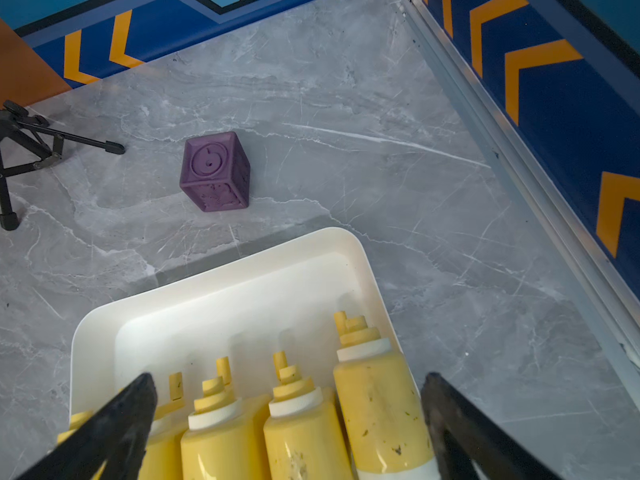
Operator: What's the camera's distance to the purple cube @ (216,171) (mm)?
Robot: 253
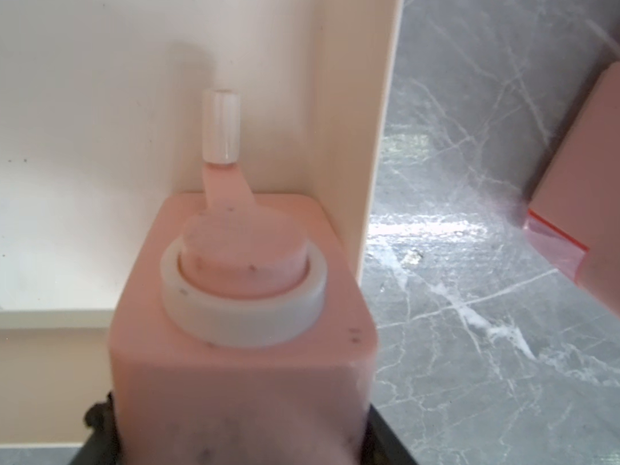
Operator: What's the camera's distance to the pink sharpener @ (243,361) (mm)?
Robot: 69
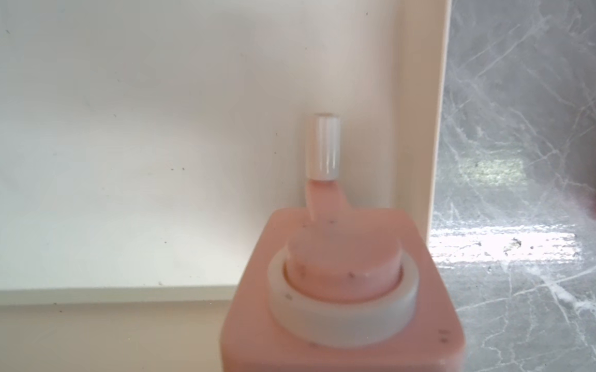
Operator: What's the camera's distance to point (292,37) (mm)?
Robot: 148
